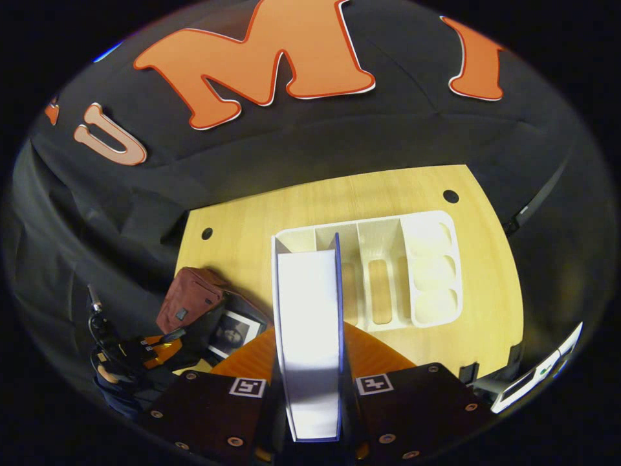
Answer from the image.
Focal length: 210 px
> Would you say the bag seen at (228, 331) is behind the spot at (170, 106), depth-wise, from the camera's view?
yes
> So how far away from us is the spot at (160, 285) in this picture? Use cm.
roughly 73.2 cm
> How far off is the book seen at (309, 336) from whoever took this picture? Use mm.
roughly 96 mm
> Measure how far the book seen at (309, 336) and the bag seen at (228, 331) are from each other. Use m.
roughly 0.480 m
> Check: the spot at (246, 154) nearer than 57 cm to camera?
yes
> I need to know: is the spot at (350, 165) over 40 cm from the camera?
yes
